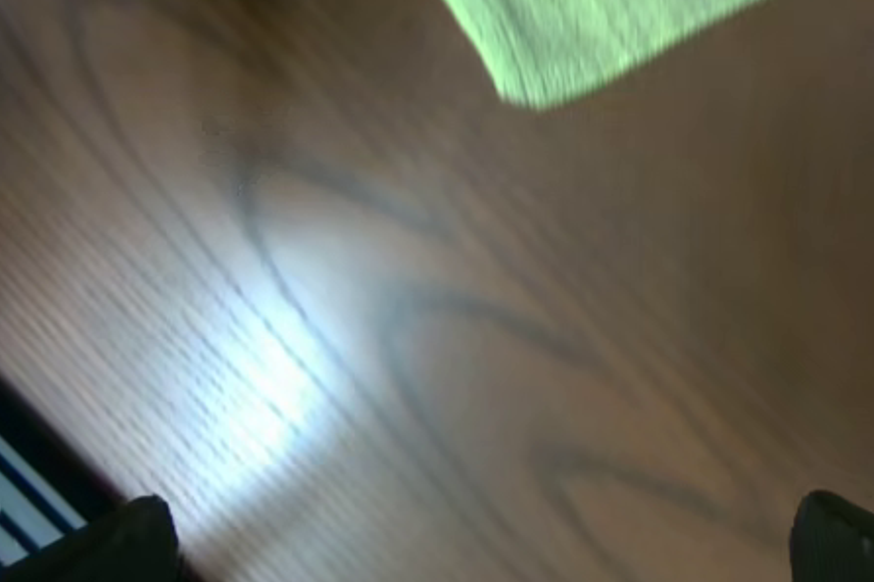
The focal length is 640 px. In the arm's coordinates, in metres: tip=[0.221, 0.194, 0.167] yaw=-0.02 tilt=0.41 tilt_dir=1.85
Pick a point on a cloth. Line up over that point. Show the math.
Cloth: pixel (565, 22)
Spot straight below the gripper: (529, 378)
Gap right in the image ≈ 0.014 m
Gap up in the image ≈ 0.148 m
Image right, in the arm's axes = (cos(yaw), sin(yaw)) = (cos(-0.02), sin(-0.02)) = (1.000, -0.020)
Image up, in the arm's axes = (-sin(yaw), cos(yaw)) = (0.020, 1.000)
Move = gap right × image right + gap up × image up = 0.014 × (1.000, -0.020) + 0.148 × (0.020, 1.000) = (0.017, 0.148) m
Goal = tip + move = (0.221, 0.194) + (0.017, 0.148) = (0.238, 0.342) m
Length of the move = √(0.017² + 0.148²) = 0.149 m
Already lined up (within 0.02 m)? 0.149 ≥ 0.02, so no
